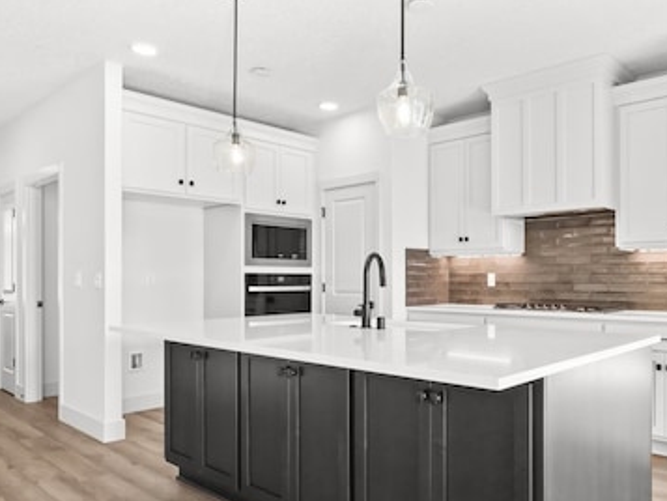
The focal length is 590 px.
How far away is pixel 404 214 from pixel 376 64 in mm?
1378

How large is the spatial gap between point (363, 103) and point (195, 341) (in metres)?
3.28

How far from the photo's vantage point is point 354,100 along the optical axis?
5232 mm

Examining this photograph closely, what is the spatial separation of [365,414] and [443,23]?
250 centimetres

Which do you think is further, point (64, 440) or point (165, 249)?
point (165, 249)

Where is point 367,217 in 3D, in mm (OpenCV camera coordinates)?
(336, -298, 5514)

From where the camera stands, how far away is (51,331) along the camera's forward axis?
6.16m

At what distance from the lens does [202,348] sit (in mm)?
3113

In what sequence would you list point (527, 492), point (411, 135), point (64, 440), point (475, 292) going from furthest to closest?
point (475, 292)
point (64, 440)
point (411, 135)
point (527, 492)

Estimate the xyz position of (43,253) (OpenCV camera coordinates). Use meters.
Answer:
(-2.78, 0.05, 6.16)

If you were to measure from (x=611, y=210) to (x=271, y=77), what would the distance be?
279 centimetres

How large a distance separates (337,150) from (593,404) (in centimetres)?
429

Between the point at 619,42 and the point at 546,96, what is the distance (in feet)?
2.17

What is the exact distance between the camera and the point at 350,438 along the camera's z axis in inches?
87.0

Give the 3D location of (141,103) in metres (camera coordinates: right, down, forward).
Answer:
(-1.43, -1.10, 4.77)

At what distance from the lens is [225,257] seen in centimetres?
547

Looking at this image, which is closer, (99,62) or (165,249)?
(99,62)

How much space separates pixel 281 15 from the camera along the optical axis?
3.62 m

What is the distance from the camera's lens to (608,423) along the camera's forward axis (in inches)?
78.3

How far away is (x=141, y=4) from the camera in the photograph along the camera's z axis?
3564mm

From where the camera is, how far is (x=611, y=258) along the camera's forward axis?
436cm

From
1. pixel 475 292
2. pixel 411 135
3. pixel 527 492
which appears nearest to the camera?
pixel 527 492

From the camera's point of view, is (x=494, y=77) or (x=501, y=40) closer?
(x=501, y=40)
